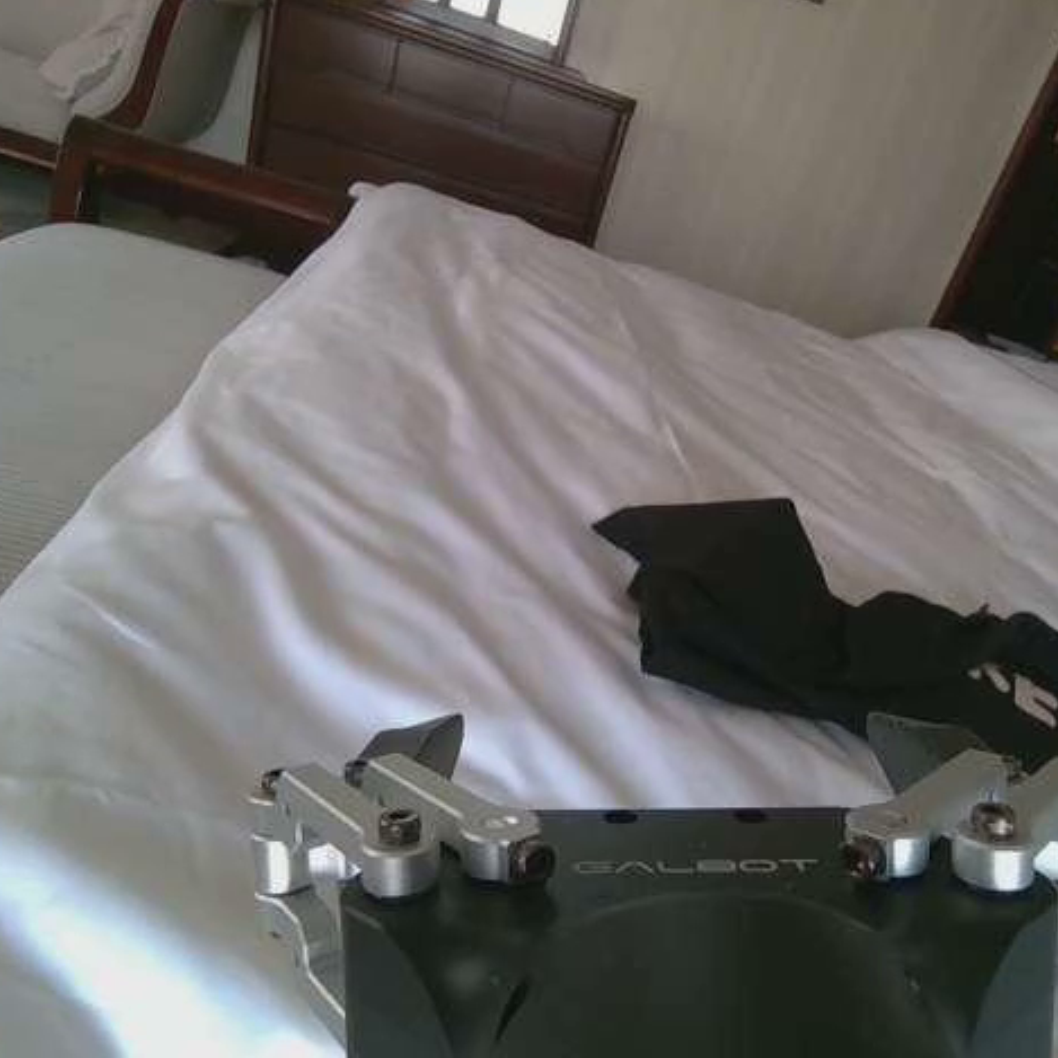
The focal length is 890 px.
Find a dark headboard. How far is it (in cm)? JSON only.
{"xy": [373, 93], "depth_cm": 275.1}
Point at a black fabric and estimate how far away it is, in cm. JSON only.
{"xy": [743, 623], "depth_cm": 52.6}
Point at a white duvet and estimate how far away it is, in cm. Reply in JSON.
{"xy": [348, 549], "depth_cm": 50.1}
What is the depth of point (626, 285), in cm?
142.6
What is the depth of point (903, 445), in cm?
111.9
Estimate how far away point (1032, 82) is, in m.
3.403
